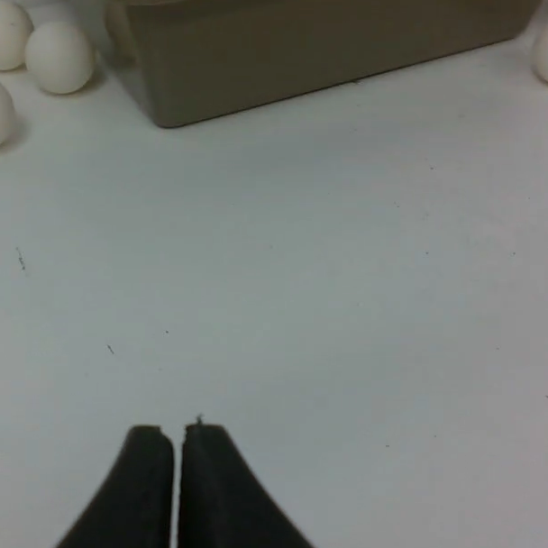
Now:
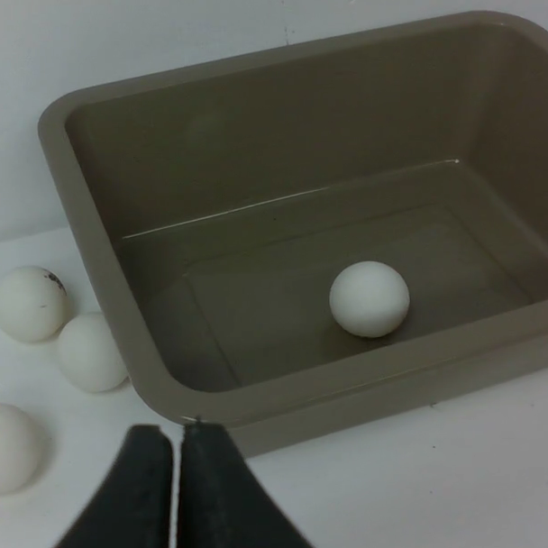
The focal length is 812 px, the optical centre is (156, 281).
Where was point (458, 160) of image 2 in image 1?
out of view
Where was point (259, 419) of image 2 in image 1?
[192, 7]
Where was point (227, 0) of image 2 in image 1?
out of view
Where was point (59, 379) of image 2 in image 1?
[29, 92]
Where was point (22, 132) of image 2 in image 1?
out of view
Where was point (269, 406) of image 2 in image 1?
[201, 0]
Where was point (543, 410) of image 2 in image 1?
[453, 78]
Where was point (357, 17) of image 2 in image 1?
out of view
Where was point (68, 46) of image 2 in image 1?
out of view
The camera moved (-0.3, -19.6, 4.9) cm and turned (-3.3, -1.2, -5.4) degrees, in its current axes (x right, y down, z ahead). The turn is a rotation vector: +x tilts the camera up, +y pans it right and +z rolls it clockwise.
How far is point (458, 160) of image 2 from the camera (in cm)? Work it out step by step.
Match in image 1: out of view, so can't triangulate
Depth ≈ 53.5 cm
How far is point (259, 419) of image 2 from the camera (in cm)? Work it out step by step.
Match in image 1: (192, 7)
Lens distortion: small
Without the rotation = (192, 7) rotated by (3.3, 1.2, 5.4) degrees = (238, -41)
Disparity in y = -41 - 419 = -460 px
Pixels from centre = -41 - 281 = -322 px
Depth = (focal length · move down - pixels from centre · move ahead) / disparity = (812 · (-19.6) - (-322) · 4.9) / (-460) = (-15915.2 - (-1577.8)) / (-460) = -14337.4 / (-460) = 31.2 cm
